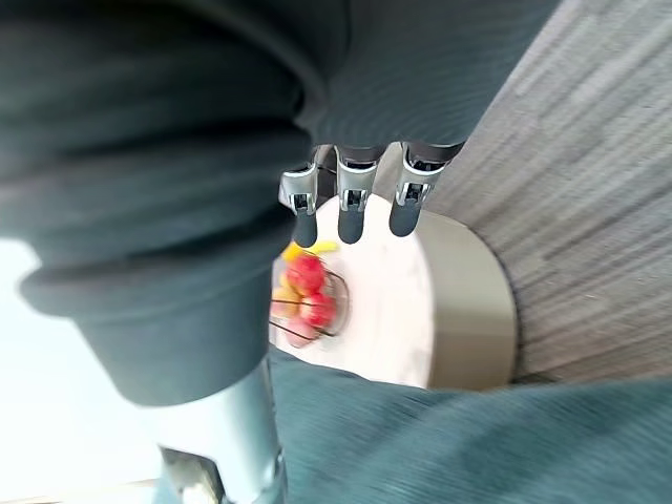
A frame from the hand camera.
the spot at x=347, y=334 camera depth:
0.735 m
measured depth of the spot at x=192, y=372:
0.070 m
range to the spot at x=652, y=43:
0.475 m
